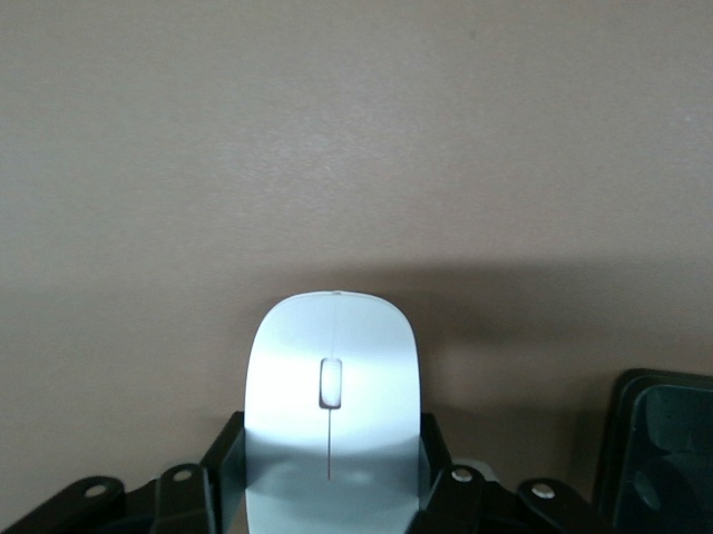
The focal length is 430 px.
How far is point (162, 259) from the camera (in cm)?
16.4
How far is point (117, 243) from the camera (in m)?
0.17
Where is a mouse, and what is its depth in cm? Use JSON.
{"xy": [332, 388], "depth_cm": 13.7}
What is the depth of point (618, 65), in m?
0.14
